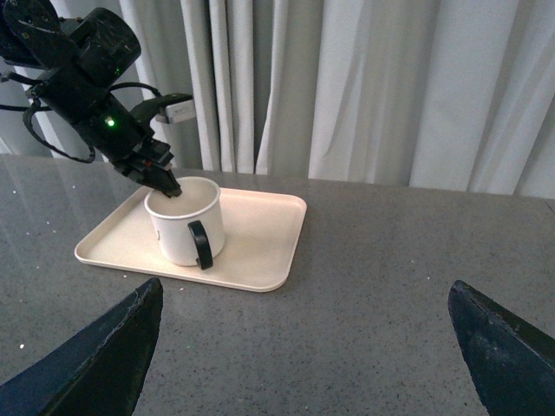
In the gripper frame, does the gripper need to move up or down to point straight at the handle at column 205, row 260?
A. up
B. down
B
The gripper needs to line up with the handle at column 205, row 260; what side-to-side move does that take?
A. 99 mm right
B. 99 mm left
B
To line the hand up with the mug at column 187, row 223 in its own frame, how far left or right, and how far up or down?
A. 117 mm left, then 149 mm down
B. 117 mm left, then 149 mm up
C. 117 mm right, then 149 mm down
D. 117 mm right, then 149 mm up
A
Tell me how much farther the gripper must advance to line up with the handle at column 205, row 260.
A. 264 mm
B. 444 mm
A
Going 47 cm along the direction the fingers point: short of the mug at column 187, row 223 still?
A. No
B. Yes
A
